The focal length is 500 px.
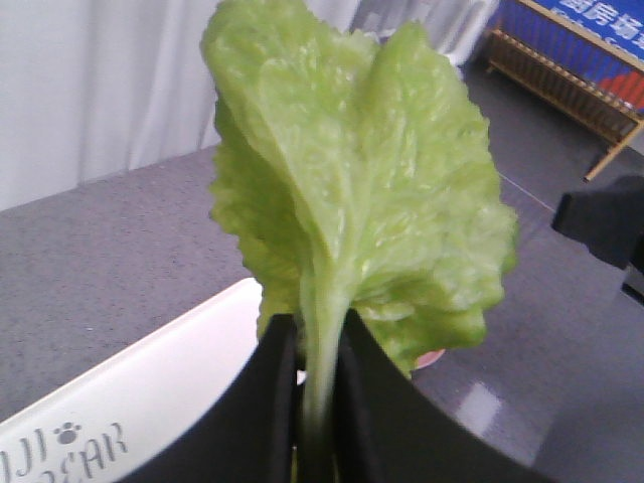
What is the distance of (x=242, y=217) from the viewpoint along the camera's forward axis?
129mm

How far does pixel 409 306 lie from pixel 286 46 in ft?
0.226

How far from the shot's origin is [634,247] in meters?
0.283

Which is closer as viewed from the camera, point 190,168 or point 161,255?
point 161,255

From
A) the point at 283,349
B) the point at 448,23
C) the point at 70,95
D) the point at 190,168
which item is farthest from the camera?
the point at 448,23

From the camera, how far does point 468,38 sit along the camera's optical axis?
4.189ft

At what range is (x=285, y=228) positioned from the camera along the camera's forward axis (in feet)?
0.398

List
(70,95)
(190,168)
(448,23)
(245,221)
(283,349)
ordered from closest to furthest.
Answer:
1. (283,349)
2. (245,221)
3. (70,95)
4. (190,168)
5. (448,23)

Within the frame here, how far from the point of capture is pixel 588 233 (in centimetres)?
26.5

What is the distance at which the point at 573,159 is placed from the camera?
1173 millimetres

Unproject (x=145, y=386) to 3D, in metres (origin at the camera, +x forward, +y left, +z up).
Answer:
(0.491, 0.159, -0.163)

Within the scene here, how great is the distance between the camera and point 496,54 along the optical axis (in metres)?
1.378

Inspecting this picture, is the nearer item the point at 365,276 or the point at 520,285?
the point at 365,276

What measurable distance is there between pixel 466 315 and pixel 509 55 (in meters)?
1.383

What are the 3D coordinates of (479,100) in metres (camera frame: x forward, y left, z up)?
(1.257, -0.431, 0.303)

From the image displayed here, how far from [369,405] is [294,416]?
2.4 centimetres

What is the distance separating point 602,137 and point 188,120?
1.118 meters

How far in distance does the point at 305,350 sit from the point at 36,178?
597 millimetres

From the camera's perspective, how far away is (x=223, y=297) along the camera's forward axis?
1.934 ft

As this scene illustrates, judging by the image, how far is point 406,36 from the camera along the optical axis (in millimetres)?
116

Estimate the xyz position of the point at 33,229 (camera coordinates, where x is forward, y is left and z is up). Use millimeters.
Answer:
(593, 324, -11)

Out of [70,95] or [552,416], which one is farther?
[552,416]

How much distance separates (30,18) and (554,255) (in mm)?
840
